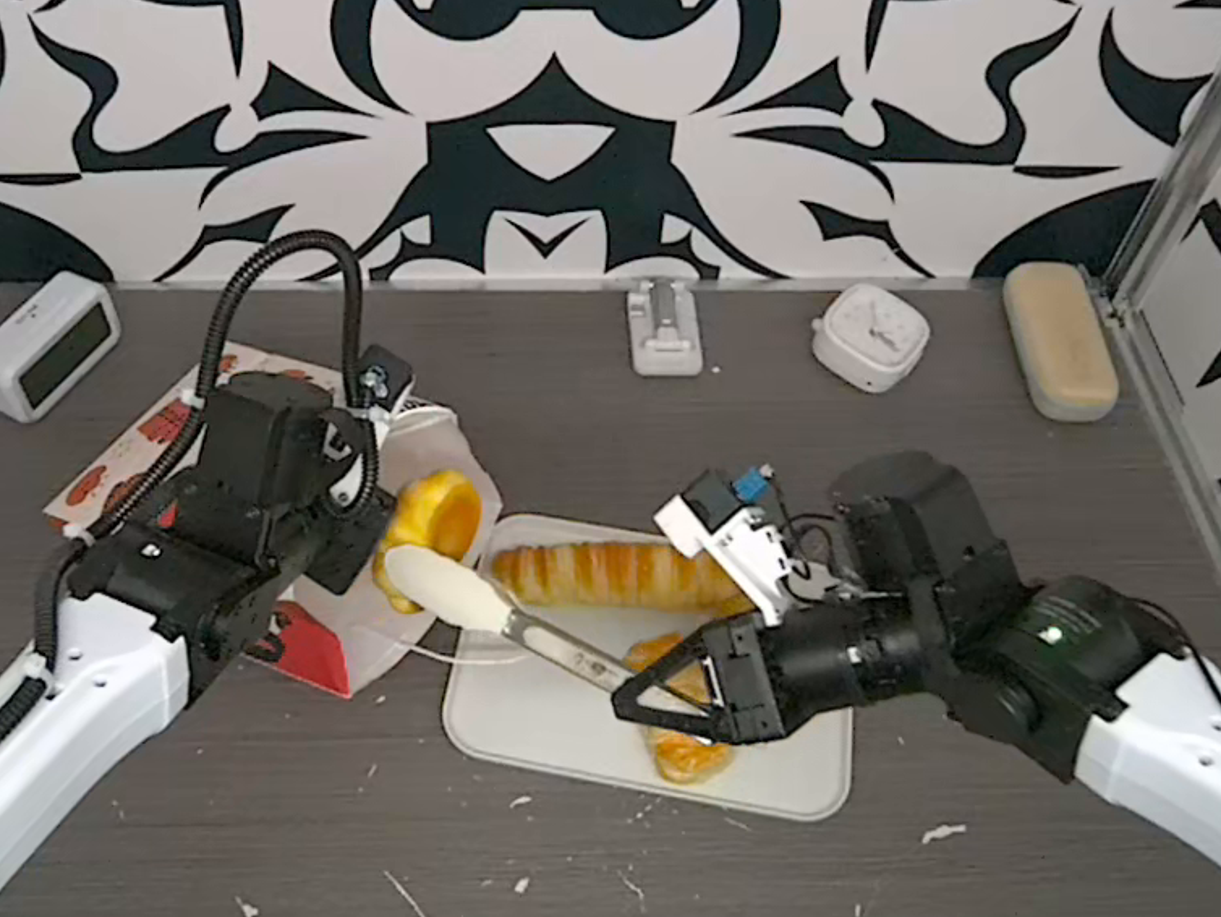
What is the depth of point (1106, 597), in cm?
56.7
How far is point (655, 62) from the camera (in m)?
1.09
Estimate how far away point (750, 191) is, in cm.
119.8
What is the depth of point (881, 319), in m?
1.16
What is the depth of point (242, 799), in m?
0.90
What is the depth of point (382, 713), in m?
0.95
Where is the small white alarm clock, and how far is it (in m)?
(868, 336), 1.150 m
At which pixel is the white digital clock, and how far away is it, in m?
(39, 358), 1.087 m
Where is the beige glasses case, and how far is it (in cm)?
(1067, 362), 112.5 cm
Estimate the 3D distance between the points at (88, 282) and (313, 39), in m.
0.31
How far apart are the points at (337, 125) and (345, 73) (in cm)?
6.0
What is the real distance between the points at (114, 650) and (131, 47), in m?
0.70
